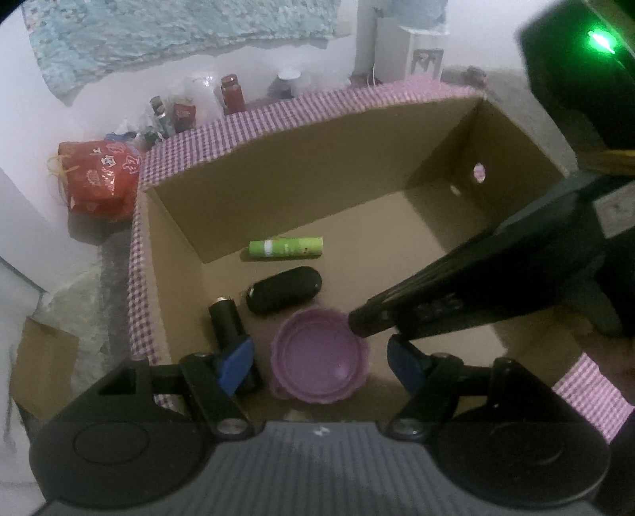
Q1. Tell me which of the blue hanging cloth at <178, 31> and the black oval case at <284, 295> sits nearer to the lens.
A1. black oval case

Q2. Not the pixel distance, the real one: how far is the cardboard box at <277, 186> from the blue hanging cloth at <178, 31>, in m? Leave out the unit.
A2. 1.142

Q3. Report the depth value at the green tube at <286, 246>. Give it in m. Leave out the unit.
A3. 0.265

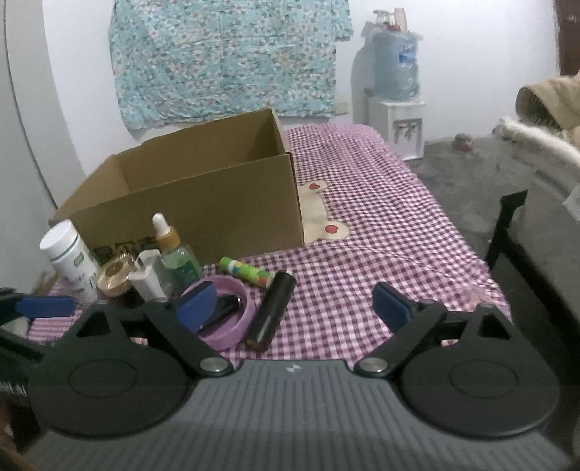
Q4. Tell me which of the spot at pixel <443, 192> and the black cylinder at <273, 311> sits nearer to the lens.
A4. black cylinder at <273, 311>

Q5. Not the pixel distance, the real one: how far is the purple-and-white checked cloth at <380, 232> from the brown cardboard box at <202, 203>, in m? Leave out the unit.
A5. 0.219

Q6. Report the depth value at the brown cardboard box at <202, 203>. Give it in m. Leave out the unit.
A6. 0.277

